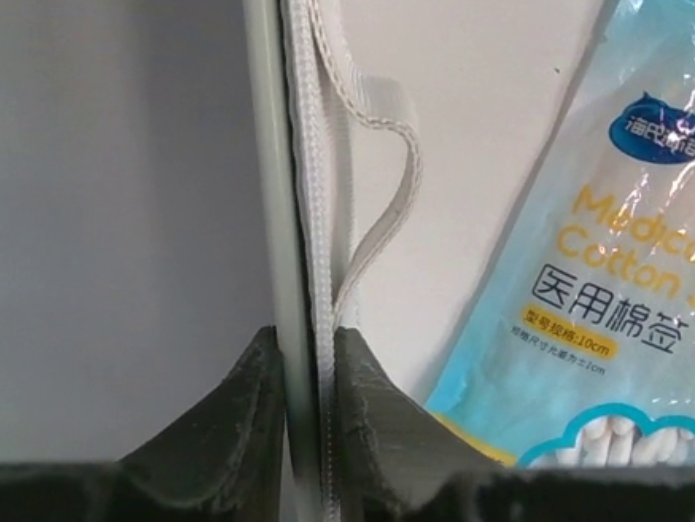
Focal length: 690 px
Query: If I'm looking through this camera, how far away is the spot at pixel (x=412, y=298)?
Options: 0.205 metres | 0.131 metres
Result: 0.205 metres
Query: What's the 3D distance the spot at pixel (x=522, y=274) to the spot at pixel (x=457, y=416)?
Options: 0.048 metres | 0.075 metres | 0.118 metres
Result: 0.048 metres
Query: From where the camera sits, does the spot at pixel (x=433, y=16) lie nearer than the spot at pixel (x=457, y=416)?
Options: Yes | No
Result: Yes
